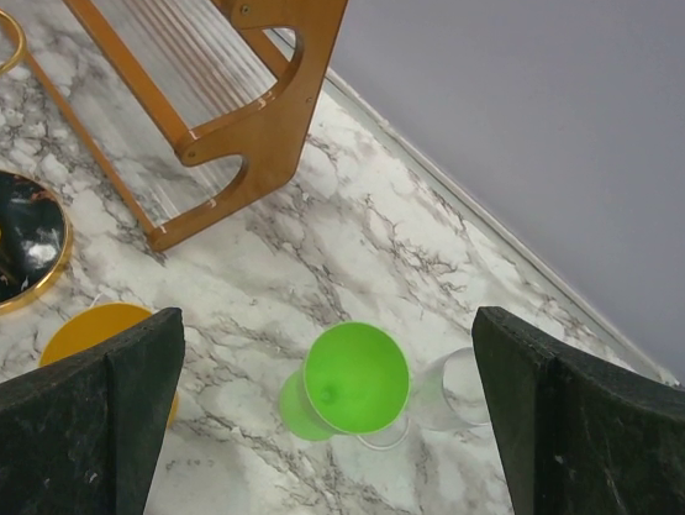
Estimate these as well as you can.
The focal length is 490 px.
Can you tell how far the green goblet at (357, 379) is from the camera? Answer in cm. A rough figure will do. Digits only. 43
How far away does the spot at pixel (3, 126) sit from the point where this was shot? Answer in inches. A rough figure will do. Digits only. 21
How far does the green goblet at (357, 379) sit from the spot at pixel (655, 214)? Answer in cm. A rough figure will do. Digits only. 37
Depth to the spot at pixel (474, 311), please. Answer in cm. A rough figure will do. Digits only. 60
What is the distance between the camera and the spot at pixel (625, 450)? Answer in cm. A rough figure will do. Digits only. 7
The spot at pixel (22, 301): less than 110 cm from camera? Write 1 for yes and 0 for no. 1
